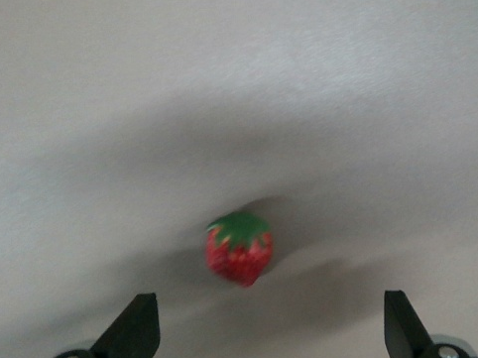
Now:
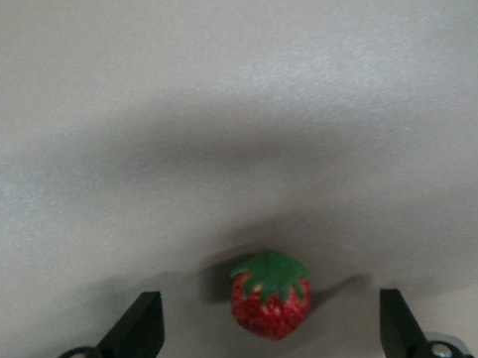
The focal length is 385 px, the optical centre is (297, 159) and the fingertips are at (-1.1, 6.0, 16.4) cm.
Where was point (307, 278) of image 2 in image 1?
[270, 231]
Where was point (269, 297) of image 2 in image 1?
[235, 246]
